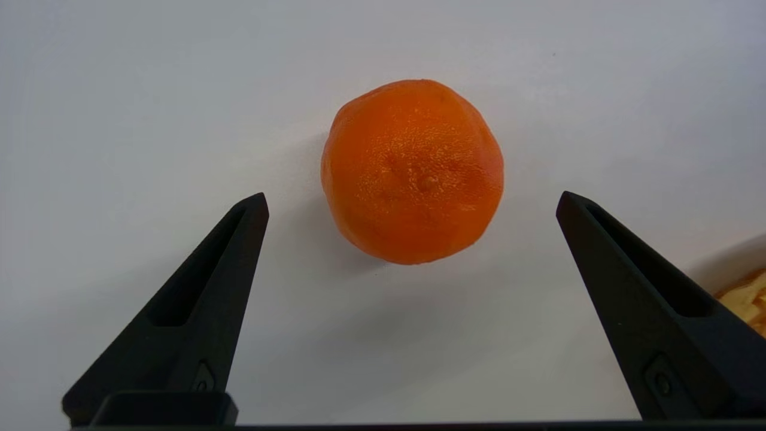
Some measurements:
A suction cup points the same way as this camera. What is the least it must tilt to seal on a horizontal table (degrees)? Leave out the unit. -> 6
